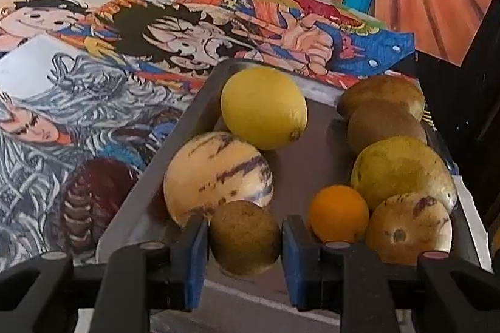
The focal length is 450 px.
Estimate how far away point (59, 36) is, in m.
0.359
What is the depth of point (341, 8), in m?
0.764
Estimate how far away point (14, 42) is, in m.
0.344
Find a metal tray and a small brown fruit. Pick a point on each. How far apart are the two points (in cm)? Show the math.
Metal tray: at (242, 311), depth ~ 19.0 cm
Small brown fruit: at (245, 234), depth ~ 13.3 cm
Offset in the image plane ~ 5.2 cm
Depth offset = 19.0 - 13.3 = 5.7 cm
Total distance = sqrt(offset in the image plane**2 + depth offset**2) = sqrt(5.2**2 + 5.7**2) = 7.7 cm
